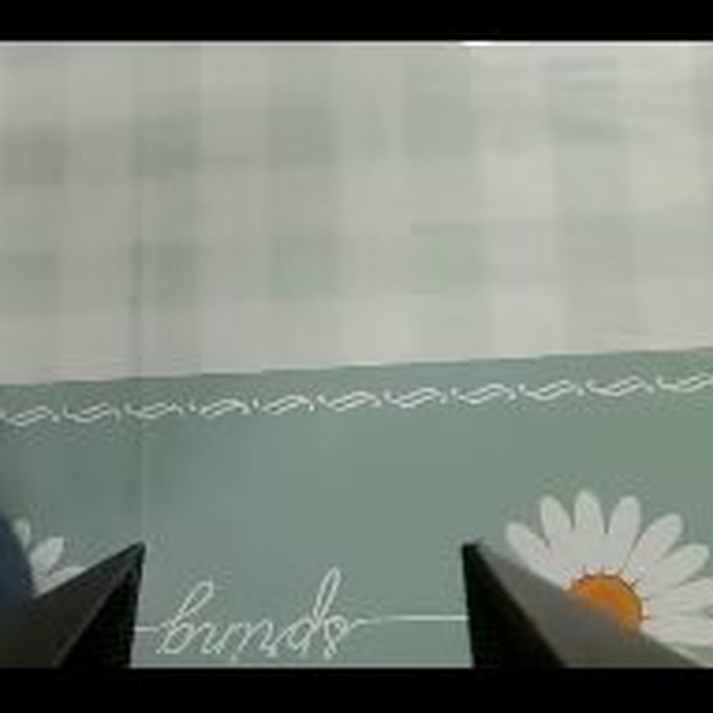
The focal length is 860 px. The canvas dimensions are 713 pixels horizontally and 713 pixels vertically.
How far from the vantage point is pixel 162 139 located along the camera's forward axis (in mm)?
505

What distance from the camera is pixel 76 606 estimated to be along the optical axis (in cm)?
15.0

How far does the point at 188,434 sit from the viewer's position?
17.96 inches

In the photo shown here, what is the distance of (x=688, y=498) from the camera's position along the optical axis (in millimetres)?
440

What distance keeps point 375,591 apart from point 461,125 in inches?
10.51

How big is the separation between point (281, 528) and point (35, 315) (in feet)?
0.61

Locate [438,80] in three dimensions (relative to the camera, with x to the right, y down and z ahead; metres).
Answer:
(0.047, -0.160, 0.511)

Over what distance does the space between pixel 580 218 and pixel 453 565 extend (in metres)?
0.20

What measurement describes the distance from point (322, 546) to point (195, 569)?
67 mm

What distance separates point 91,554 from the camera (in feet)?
1.44

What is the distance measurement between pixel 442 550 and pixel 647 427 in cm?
12.4

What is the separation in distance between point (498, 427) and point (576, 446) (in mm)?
41

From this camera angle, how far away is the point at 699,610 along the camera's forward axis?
42.4cm

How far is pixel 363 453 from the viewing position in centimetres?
45.1

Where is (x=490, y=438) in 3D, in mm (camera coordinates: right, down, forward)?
(70, 43, 451)

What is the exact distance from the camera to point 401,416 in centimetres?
45.6

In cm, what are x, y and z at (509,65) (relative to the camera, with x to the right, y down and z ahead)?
(8.8, -16.8, 51.2)

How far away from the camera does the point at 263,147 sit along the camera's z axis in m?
0.50
